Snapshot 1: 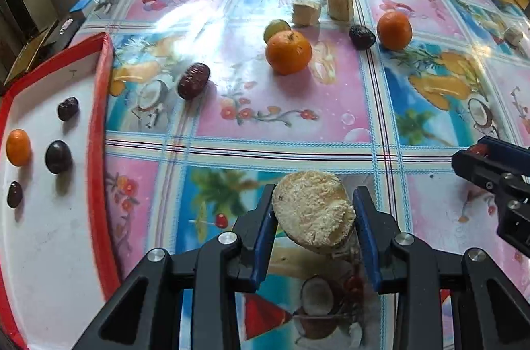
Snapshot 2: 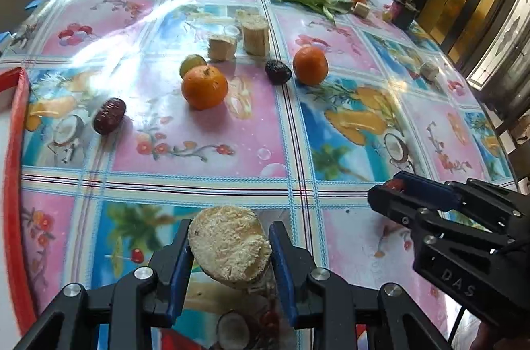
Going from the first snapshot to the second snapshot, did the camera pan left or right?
Right
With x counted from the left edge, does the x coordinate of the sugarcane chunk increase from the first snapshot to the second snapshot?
No
